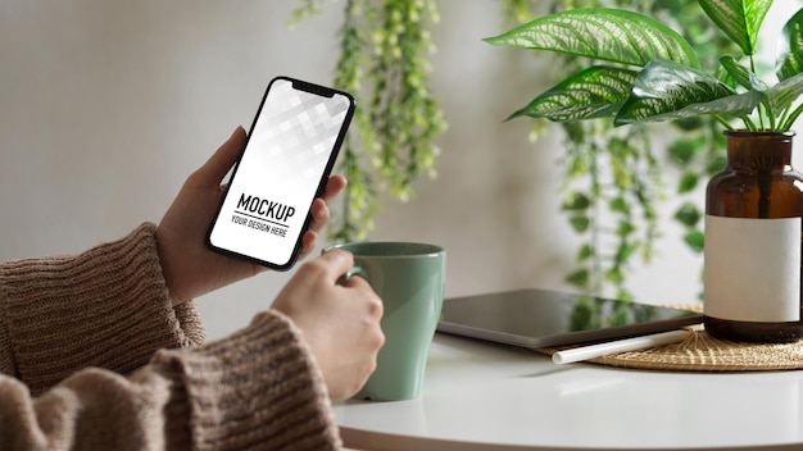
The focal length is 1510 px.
What's the depth of the white stylus pen located at <618, 346> in this frame?
[A] 38.6 ft
[B] 3.9 ft
[C] 18.0 ft
[D] 8.4 ft
B
If you measured straight from the green ceramic mug located at <402, 310> to the green plant leaf located at <600, 36> with a ruler, what would you get?
[A] 1.0 ft
[B] 4.7 ft
[C] 1.7 ft
[D] 2.8 ft
A
How far is the smartphone located at <281, 172> from me, looking through this camera?
[A] 4.0 ft
[B] 2.5 ft
A
Find the distance between the green ceramic mug located at <402, 310> and the camera.
[A] 5.1 ft
[B] 3.6 ft
B
what is distance of the green plant leaf located at <600, 36> to the camera
[A] 4.1 ft
[B] 27.5 ft
[C] 7.7 ft
[D] 14.5 ft
A
Looking at this photo, what's the depth of point <594, 101>?
[A] 2.0 ft
[B] 4.1 ft
B
I need to know which is nearer the camera, the black tablet located at <556, 317> or point <326, 273>.
[A] point <326, 273>
[B] the black tablet located at <556, 317>
A
Taking depth into account, what's the distance between the black tablet located at <556, 317> and the white stylus pen located at <618, 346>?
0.4 ft
